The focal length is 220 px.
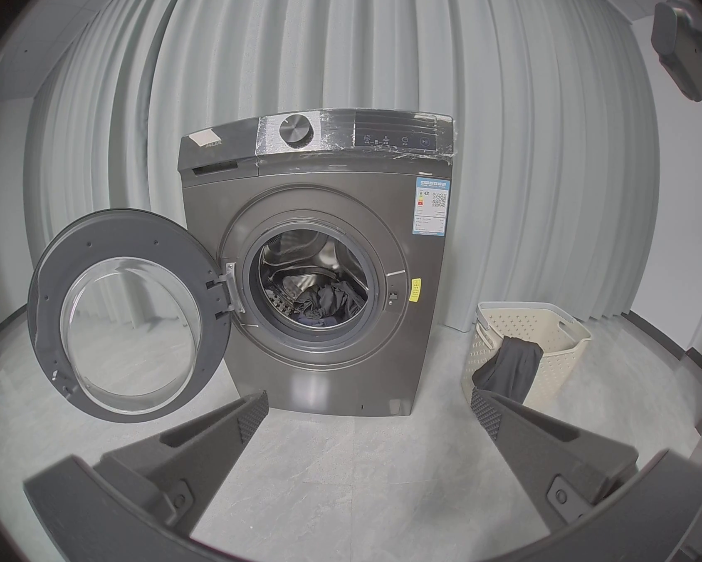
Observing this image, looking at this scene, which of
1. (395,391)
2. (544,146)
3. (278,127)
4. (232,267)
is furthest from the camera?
(544,146)

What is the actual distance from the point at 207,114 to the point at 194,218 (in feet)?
2.352

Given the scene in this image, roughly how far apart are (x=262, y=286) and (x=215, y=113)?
84.8cm

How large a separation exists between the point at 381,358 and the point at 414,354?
0.285ft

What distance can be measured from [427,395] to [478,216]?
0.800 metres

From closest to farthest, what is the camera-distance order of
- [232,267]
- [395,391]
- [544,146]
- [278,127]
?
[278,127] → [232,267] → [395,391] → [544,146]

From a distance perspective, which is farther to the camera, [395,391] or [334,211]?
[395,391]

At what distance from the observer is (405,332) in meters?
0.503

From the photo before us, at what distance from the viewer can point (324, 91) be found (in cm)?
74.7

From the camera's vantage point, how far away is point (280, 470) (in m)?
0.476

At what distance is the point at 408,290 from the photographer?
18.30 inches

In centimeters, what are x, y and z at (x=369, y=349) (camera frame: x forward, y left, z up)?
(53.3, -4.7, -17.2)

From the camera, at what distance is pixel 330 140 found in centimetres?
35.4

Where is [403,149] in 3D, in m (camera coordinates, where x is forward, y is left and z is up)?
(0.347, -0.091, 0.237)

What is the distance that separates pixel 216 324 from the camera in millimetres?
458

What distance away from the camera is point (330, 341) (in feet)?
1.758

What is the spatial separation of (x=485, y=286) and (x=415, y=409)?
2.403 ft

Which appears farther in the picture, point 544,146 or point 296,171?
point 544,146

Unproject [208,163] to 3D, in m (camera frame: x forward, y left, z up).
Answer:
(0.376, 0.299, 0.245)

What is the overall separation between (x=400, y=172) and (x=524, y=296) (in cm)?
110.6

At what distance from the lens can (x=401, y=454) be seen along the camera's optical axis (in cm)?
52.3

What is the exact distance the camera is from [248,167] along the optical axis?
0.384m

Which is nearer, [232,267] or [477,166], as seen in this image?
[232,267]
